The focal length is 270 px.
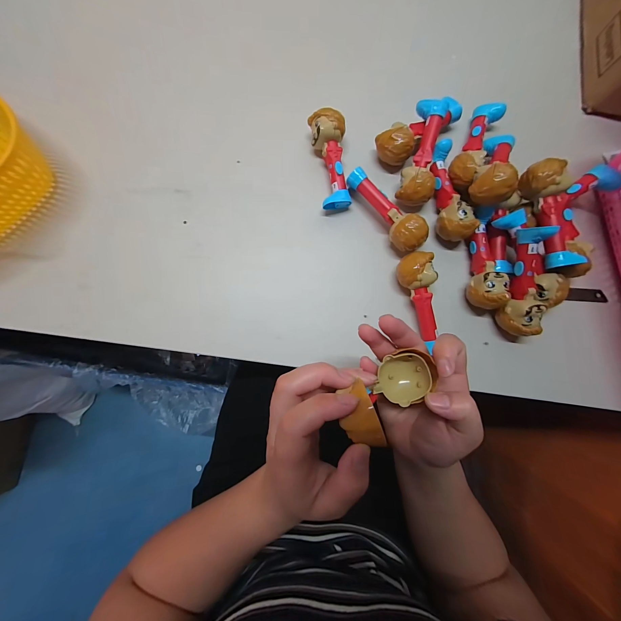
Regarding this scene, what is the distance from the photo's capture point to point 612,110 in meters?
0.366

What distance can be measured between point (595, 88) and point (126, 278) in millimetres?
688

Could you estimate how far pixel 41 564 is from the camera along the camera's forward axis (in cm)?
102.0

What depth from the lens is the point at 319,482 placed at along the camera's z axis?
0.182 metres

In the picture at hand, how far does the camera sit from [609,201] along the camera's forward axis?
33.9 centimetres

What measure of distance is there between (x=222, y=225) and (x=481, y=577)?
502 millimetres

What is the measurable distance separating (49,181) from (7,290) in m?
0.149

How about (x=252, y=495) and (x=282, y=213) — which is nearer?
(x=252, y=495)

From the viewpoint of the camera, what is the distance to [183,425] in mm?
757

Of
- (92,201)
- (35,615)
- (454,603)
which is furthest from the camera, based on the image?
(35,615)

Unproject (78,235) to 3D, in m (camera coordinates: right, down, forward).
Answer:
(-0.303, -0.098, 0.350)

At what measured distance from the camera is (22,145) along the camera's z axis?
0.953 feet

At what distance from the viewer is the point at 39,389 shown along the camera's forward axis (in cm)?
76.0

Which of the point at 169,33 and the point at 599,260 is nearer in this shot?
the point at 599,260

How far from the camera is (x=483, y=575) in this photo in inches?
11.20

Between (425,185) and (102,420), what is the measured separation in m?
1.307

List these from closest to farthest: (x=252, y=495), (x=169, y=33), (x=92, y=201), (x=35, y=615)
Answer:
(x=252, y=495), (x=92, y=201), (x=169, y=33), (x=35, y=615)

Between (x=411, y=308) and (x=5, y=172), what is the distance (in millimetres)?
473

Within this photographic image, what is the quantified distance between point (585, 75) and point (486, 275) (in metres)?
0.357

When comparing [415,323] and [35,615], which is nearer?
[415,323]

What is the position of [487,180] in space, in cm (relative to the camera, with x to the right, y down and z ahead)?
(19.4, -14.3, 29.4)

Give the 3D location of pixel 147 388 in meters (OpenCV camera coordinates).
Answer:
(-0.480, 0.230, 0.788)

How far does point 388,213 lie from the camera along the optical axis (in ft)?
1.072
